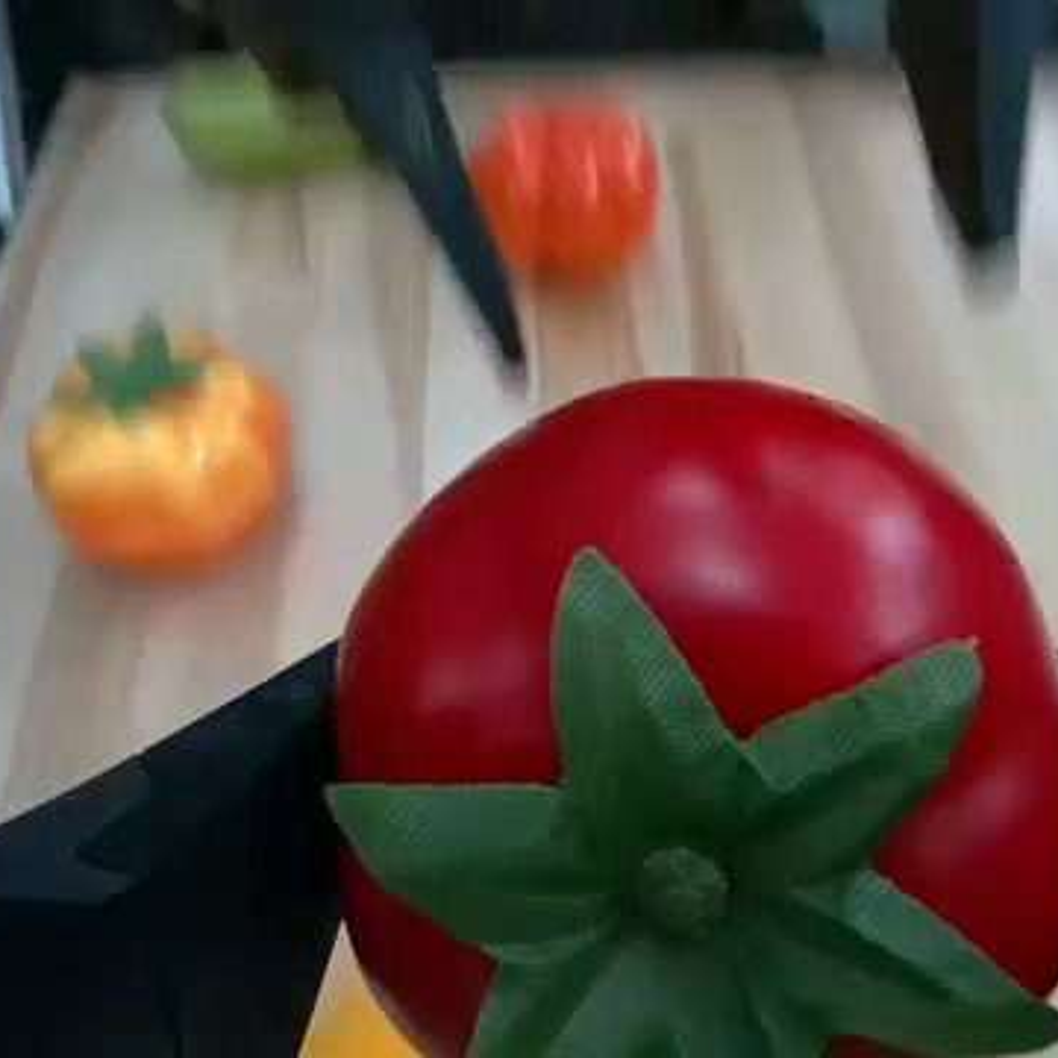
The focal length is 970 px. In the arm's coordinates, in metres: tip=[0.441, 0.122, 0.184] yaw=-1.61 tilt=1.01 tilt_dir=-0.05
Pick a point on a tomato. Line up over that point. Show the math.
Tomato: pixel (706, 709)
Spot straight below the gripper: (711, 688)
Offset right in the picture: about -0.004 m
Offset up in the picture: about -0.022 m
Picture right, in the arm's axes = (cos(yaw), sin(yaw)) = (cos(-1.61), sin(-1.61)) = (-0.039, -0.999)
Picture up, in the arm's axes = (-sin(yaw), cos(yaw)) = (0.999, -0.039)
Move = offset right * picture right + offset up * picture up = -0.004 * (-0.039, -0.999) + (-0.022) * (0.999, -0.039) = (-0.022, 0.005) m
New position = tip + move = (0.441, 0.122) + (-0.022, 0.005) = (0.419, 0.127) m
Distance to move = sqrt((-0.022)^2 + 0.005^2) = 0.023 m
Lined up to begin with (within 0.02 m)? 0.023 >= 0.02, so no
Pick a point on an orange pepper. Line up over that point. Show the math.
Orange pepper: pixel (160, 448)
Spot straight below the gripper: (711, 688)
Offset right in the picture: about -0.147 m
Offset up in the picture: about 0.140 m
Picture right, in the arm's axes = (cos(yaw), sin(yaw)) = (cos(-1.61), sin(-1.61)) = (-0.039, -0.999)
Picture up, in the arm's axes = (-sin(yaw), cos(yaw)) = (0.999, -0.039)
Move = offset right * picture right + offset up * picture up = -0.147 * (-0.039, -0.999) + 0.140 * (0.999, -0.039) = (0.146, 0.141) m
New position = tip + move = (0.441, 0.122) + (0.146, 0.141) = (0.587, 0.263) m
Distance to move = sqrt(0.146^2 + 0.141^2) = 0.203 m
Lined up to begin with (within 0.02 m)? 0.203 >= 0.02, so no
